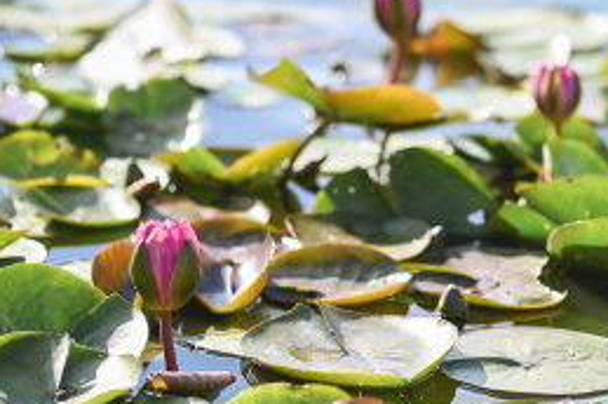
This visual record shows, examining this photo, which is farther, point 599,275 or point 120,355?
point 599,275

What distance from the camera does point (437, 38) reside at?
4.09 meters

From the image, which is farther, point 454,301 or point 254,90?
point 254,90

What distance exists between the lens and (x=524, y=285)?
2513 mm

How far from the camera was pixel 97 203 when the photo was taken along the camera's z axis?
2854 mm

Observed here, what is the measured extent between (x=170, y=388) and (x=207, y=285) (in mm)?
407

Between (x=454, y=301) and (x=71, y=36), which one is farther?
(x=71, y=36)

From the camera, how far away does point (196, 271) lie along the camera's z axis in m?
2.11

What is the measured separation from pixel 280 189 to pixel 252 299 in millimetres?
732

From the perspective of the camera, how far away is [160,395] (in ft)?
6.78

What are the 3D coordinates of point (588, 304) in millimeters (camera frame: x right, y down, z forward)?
(482, 172, 2516)

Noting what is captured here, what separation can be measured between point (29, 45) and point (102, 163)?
908mm

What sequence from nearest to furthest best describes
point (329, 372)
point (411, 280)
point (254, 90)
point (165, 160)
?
point (329, 372) < point (411, 280) < point (165, 160) < point (254, 90)

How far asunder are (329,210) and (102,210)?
1.39 feet

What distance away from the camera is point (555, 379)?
2151 millimetres

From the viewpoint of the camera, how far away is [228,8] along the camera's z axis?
4.36 meters

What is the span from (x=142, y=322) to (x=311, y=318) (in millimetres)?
250

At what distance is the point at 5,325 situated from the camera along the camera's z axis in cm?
218

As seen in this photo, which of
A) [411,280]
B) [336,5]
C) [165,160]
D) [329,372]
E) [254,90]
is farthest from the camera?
[336,5]

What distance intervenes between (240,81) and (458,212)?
1.10 meters

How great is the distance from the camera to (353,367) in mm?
2117

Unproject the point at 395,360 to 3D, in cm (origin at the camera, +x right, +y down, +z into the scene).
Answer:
(13, 23, 214)

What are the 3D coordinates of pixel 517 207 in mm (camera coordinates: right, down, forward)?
(387, 10, 2704)
